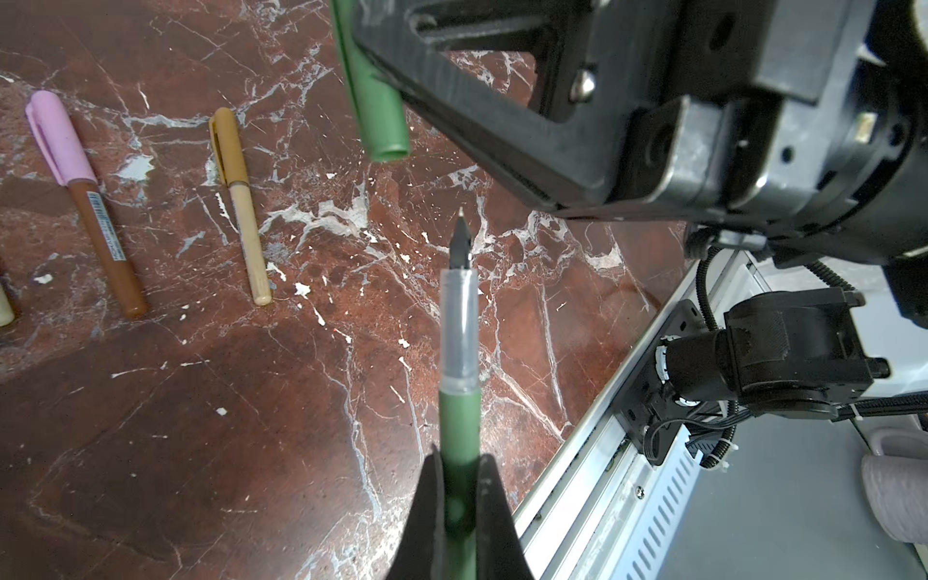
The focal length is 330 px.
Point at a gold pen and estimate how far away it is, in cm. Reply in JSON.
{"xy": [224, 129], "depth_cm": 23.2}
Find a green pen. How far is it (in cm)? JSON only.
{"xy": [459, 391], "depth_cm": 8.4}
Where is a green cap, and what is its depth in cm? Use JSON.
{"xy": [372, 95], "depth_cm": 9.2}
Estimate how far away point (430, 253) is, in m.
0.286
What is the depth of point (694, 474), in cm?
33.5
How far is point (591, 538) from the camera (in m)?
0.267
